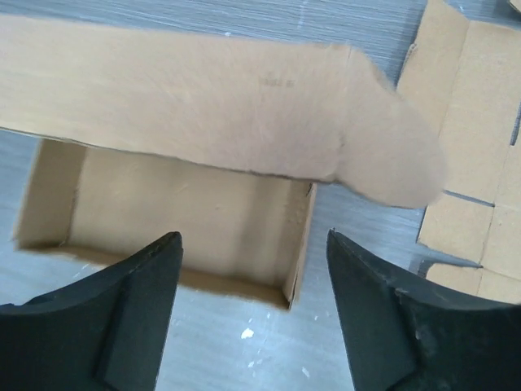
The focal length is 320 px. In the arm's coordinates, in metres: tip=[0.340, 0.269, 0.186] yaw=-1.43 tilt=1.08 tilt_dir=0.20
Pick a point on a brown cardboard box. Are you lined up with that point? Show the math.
Brown cardboard box: at (461, 75)
Going straight down, the gripper lands at: (274, 251)
Error right in the image ~ 0.191 m
Error up in the image ~ 0.172 m
Image right, in the arm's axes = (cos(yaw), sin(yaw)) = (cos(-1.43), sin(-1.43)) = (0.140, -0.990)
Image up, in the arm's axes = (-sin(yaw), cos(yaw)) = (0.990, 0.140)
Move = error right * image right + error up * image up = 0.191 * (0.140, -0.990) + 0.172 * (0.990, 0.140) = (0.197, -0.165) m
Goal = tip + move = (0.340, 0.269) + (0.197, -0.165) = (0.537, 0.104) m
Distance to move = sqrt(0.197**2 + (-0.165)**2) = 0.257 m
Lined up (within 0.02 m)? 0.257 >= 0.02, so no
